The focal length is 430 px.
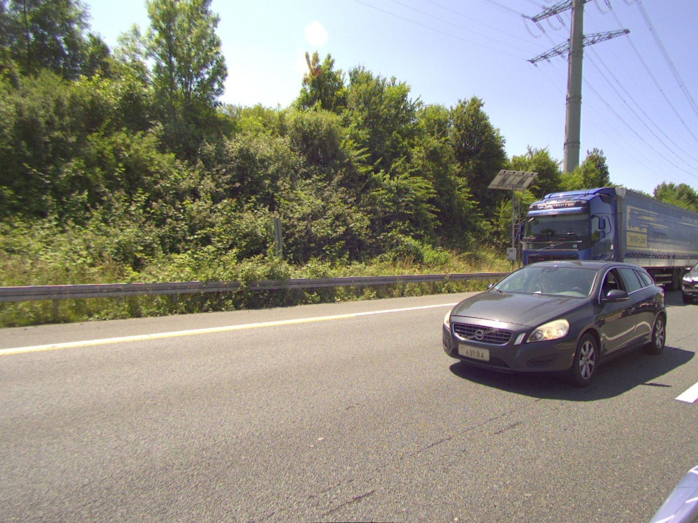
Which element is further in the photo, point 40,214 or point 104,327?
point 40,214

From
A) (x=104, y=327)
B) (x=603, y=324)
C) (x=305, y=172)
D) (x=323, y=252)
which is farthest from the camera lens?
(x=305, y=172)

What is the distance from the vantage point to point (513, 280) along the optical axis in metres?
6.86

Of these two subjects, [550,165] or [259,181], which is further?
[550,165]

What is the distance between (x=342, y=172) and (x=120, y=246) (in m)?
11.5

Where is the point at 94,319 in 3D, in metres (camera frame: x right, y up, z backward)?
(-5.87, -1.29, -10.12)

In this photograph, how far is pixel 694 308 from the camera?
511 inches

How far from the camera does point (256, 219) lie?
1698 centimetres

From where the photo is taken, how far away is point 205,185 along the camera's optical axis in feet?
54.5

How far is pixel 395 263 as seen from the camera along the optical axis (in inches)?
799

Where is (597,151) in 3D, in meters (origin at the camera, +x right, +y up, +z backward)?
(35.43, 15.17, -60.99)

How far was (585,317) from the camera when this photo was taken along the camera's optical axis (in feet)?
16.5

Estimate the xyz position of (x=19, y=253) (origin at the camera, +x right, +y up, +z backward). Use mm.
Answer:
(-8347, 209, -11122)

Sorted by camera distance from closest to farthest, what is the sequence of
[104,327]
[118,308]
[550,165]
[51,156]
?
[104,327], [118,308], [51,156], [550,165]

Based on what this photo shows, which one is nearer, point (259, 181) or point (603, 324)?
point (603, 324)

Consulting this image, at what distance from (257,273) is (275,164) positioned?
8.50 meters

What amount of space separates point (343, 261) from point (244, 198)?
5860 mm

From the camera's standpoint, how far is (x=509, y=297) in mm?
5609

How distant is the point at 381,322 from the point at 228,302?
473 centimetres

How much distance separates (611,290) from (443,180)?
2221cm

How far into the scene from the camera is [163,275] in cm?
1243

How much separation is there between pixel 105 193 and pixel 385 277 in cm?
1030

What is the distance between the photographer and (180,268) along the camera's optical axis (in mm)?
12152
